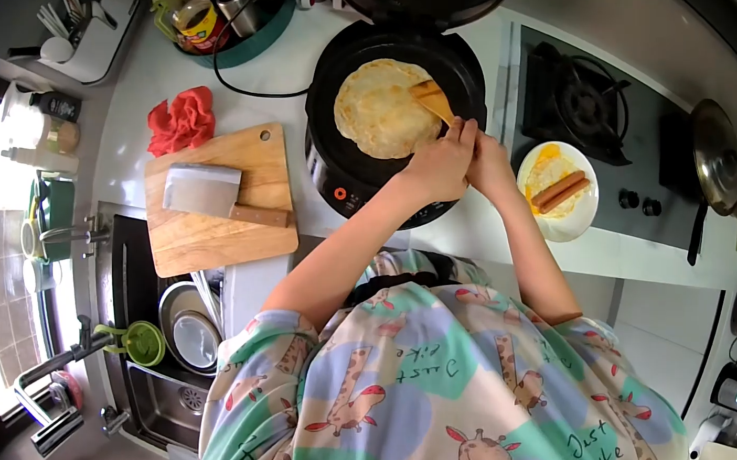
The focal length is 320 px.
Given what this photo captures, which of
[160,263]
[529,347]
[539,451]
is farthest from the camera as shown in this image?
[160,263]

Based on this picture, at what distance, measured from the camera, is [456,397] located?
0.208 m

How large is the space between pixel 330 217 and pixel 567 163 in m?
0.496

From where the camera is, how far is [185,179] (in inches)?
22.87

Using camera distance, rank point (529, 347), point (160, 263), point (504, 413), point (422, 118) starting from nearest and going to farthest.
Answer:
point (504, 413)
point (529, 347)
point (422, 118)
point (160, 263)

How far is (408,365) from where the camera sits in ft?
0.796

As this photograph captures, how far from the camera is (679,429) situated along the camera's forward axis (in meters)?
0.122

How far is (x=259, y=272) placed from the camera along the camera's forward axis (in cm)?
62.1

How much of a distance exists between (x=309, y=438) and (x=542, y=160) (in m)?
0.615

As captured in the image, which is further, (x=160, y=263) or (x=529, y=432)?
(x=160, y=263)

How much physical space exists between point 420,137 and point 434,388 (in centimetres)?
43.1

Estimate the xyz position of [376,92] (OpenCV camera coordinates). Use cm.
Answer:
(0.7, -24.2, 53.4)

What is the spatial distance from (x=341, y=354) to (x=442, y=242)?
1.287 ft

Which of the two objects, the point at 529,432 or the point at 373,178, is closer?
the point at 529,432

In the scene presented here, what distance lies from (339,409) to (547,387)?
162mm

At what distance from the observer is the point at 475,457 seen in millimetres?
159

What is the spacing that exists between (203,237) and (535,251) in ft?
1.932

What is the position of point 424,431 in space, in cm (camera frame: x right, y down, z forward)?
(3.3, 13.6, 18.5)

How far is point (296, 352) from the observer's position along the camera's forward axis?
0.300m

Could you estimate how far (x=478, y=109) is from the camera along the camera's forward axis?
526mm

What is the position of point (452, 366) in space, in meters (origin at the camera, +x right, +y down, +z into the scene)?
(0.065, 0.110, 0.237)

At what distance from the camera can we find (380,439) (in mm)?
179

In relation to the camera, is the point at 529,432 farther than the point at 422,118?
No
